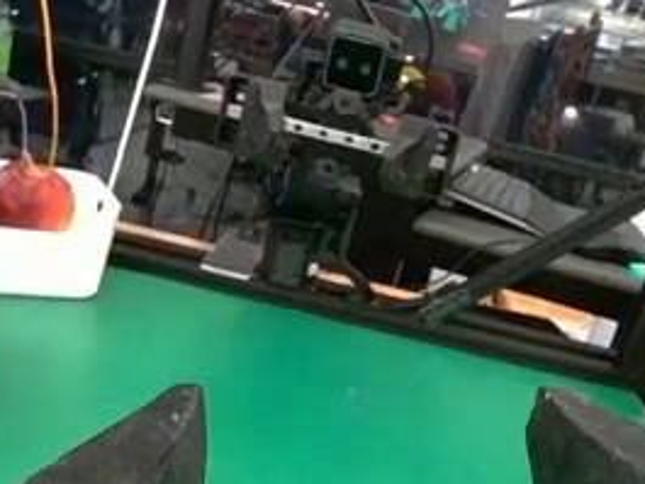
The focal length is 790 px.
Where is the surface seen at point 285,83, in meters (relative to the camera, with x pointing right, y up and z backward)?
(-0.028, 0.119, -0.601)

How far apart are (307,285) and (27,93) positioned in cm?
172.4

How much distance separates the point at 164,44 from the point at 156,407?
3.982ft

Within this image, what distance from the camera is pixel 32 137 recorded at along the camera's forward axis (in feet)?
7.65

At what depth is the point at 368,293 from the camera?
808 millimetres

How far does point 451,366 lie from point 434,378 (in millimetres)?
50

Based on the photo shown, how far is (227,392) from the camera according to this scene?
0.57 m

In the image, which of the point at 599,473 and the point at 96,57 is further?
the point at 96,57

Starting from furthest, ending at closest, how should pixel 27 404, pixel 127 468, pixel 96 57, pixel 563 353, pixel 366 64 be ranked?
1. pixel 96 57
2. pixel 563 353
3. pixel 366 64
4. pixel 27 404
5. pixel 127 468

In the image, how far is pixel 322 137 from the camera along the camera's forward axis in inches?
23.45

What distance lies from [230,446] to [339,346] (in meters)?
0.24

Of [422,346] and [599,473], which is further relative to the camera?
[422,346]

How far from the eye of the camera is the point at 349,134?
23.49 inches

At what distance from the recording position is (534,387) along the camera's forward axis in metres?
0.73

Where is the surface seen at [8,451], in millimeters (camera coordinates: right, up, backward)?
(-176, -117, -428)

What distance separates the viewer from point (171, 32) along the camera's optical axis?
3.994ft

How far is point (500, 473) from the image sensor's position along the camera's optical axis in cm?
55.0

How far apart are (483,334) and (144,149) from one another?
1.974ft

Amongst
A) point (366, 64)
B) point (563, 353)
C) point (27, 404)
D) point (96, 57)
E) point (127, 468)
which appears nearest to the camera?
point (127, 468)

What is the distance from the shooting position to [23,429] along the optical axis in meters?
0.45

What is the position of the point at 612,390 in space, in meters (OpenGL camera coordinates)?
(0.285, -0.147, -0.776)

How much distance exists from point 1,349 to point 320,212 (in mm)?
330

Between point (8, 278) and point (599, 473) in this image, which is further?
point (8, 278)
